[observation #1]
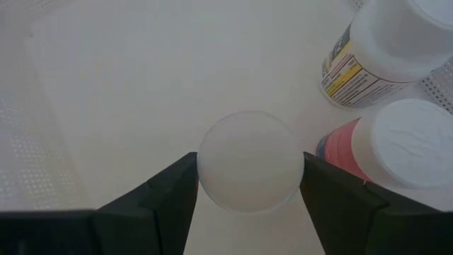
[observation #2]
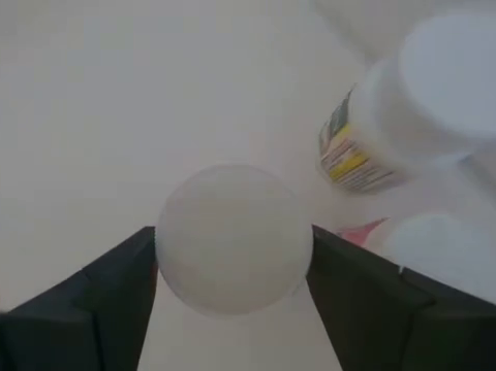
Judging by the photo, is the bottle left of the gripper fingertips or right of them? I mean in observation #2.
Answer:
right
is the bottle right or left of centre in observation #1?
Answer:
right
